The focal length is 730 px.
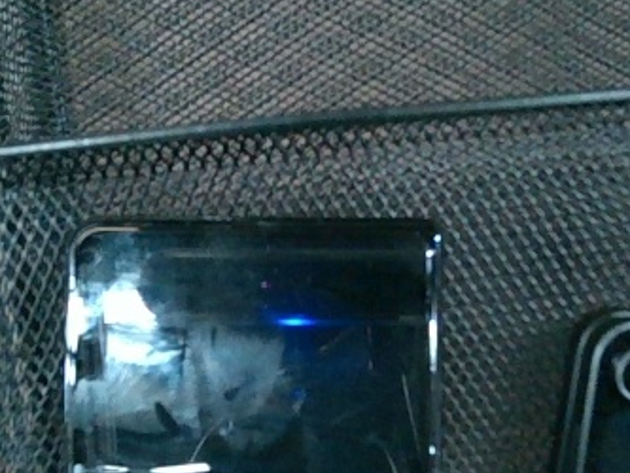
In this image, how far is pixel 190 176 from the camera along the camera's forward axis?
10.87 inches

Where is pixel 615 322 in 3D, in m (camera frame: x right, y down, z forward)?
(0.064, 0.018, 0.155)

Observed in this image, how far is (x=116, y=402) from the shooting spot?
5.29 inches

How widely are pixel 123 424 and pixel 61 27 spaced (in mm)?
179

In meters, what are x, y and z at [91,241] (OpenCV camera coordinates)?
(-0.041, 0.001, 0.135)

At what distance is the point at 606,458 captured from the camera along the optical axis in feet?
0.51

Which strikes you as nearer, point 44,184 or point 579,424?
point 579,424

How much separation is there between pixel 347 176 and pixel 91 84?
10.0 cm

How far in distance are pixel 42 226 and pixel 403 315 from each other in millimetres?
124

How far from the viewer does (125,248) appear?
0.444 ft

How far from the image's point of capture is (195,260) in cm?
13.6

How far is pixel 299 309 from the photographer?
0.448 feet

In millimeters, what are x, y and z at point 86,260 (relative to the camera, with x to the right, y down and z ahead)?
(-42, 4, 135)

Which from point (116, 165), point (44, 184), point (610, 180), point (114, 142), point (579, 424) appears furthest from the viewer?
point (610, 180)

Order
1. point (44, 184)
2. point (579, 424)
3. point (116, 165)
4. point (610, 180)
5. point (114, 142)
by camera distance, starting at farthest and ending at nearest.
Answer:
point (610, 180), point (116, 165), point (44, 184), point (579, 424), point (114, 142)

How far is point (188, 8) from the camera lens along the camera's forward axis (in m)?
0.27

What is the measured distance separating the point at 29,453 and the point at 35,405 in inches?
0.52

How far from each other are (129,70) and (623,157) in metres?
0.19

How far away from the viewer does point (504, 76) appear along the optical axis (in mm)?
279

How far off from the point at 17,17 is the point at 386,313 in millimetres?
169

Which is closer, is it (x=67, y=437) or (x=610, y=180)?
(x=67, y=437)

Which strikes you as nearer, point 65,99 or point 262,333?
point 262,333

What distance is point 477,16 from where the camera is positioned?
10.83 inches
